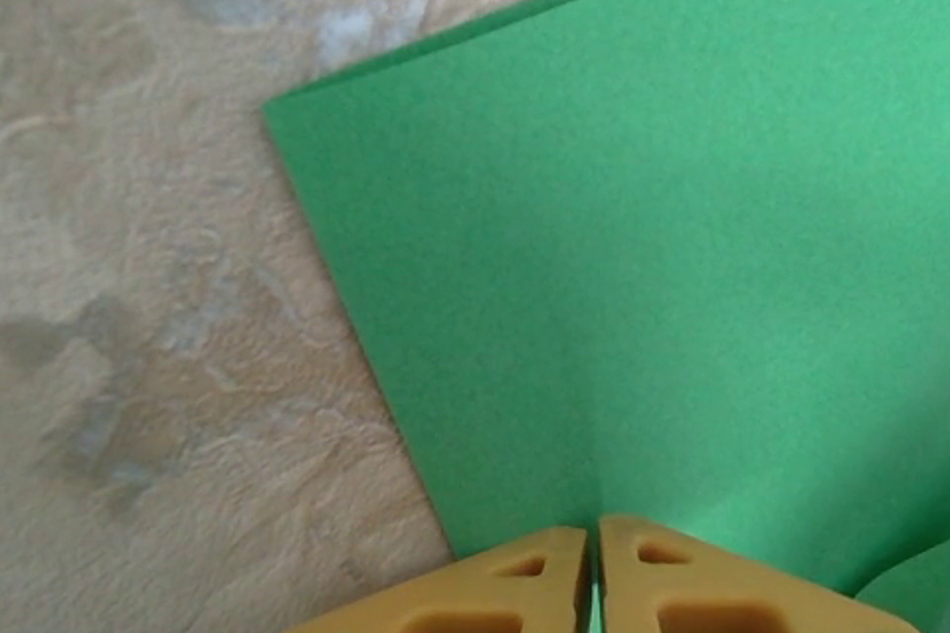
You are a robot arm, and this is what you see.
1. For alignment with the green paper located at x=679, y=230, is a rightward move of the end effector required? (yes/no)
Yes
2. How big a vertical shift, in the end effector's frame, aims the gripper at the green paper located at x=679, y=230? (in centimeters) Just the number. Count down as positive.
-3.9
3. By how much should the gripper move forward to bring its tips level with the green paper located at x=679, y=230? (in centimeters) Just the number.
0.7
